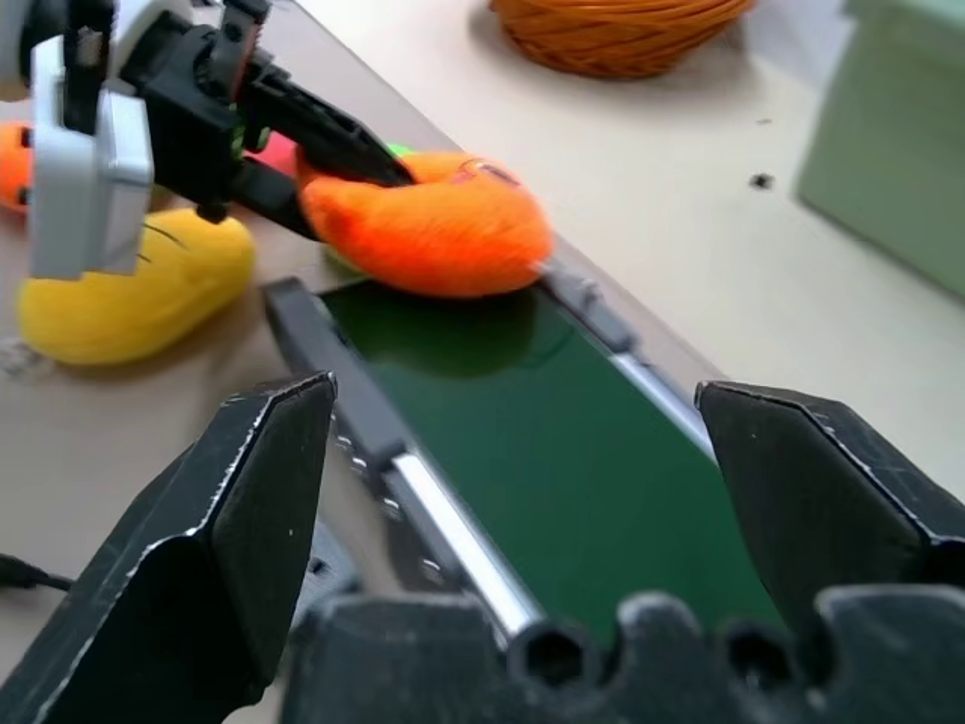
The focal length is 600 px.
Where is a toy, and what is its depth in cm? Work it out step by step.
Pixel: (196, 264)
Edges: (34, 346), (247, 234)
Span in pixels = sqrt((247 - 34)^2 + (346 - 234)^2) = 241 px
Actual span: about 10.2 cm
Distance = focal length * actual span / span in pixels = 600 * 10.2 / 241 = 25.4 cm
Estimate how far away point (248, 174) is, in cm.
24.4
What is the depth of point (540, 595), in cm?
17.3
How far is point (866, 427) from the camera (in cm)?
7.1
